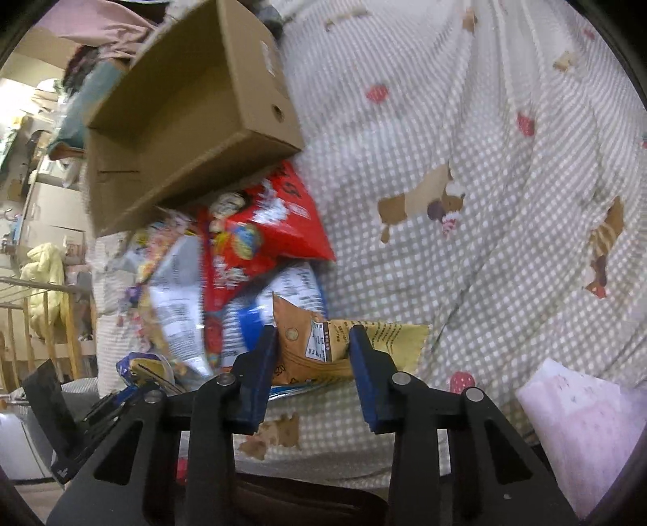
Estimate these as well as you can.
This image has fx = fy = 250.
The z-distance from the camera to pixel (393, 292) is 6.6 inches.
The z-distance from the camera to pixel (176, 181) is 7.1 inches.
The z-distance from the camera to pixel (257, 250) is 6.4 inches.
The z-distance from the camera to pixel (472, 331) is 5.5 inches.
The z-distance from the camera to pixel (330, 179) is 7.6 inches.
